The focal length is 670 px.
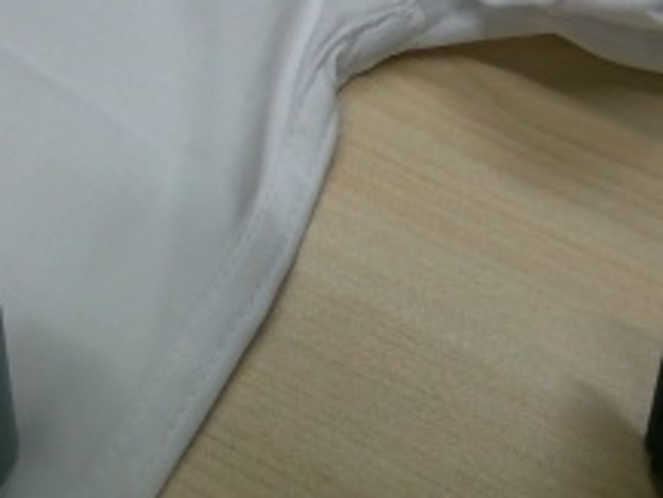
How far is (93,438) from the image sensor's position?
3.71 inches

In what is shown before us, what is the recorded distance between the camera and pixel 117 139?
0.12 meters

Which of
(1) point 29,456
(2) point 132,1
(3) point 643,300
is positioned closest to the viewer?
(1) point 29,456

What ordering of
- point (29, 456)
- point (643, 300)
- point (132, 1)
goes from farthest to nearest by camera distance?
point (132, 1), point (643, 300), point (29, 456)

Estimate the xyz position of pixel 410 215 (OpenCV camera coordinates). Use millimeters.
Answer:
(14, -6, 118)

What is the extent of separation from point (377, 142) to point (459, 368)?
0.147ft

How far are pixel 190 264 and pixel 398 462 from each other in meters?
0.04

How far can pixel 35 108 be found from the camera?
121 mm

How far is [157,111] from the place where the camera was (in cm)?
12.3

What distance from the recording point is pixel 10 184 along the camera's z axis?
113 mm

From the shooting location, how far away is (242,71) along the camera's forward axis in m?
0.13

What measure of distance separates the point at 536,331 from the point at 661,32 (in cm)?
5.5

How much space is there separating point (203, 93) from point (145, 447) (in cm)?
6.7

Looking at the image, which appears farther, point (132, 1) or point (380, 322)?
point (132, 1)

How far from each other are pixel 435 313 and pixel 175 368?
42mm

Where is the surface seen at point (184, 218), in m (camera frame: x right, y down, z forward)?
(-0.025, -0.005, 0.113)

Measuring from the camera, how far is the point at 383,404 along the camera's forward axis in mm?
101

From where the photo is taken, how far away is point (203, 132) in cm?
12.2

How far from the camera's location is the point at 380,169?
0.401ft

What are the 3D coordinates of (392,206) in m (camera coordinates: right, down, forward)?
(0.010, -0.007, 0.119)

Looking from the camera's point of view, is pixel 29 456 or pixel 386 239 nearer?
pixel 29 456
